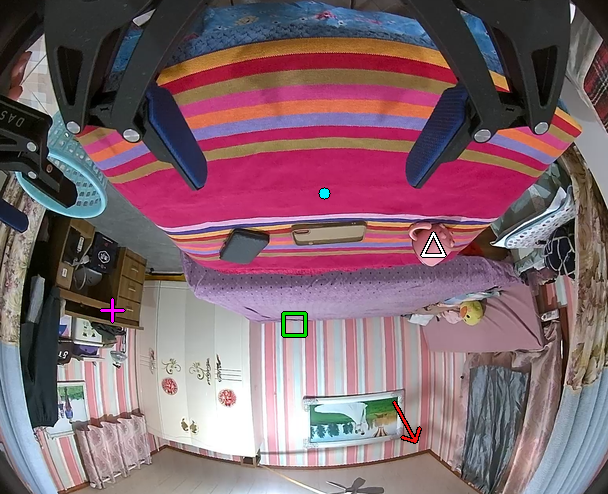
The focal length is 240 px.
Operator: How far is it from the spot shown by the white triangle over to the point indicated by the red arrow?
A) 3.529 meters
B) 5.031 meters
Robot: A
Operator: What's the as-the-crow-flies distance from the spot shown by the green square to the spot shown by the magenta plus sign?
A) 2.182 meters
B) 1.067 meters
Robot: A
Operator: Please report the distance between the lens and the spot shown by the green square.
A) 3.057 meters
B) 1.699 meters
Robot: A
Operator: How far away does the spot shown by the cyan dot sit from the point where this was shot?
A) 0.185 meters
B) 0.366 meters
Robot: B
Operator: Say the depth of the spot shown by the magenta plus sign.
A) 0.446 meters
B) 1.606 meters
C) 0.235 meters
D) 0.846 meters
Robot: B
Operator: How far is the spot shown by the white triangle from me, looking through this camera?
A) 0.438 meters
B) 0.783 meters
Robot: A
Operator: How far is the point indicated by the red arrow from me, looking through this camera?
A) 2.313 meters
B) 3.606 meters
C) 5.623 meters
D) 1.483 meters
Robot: A
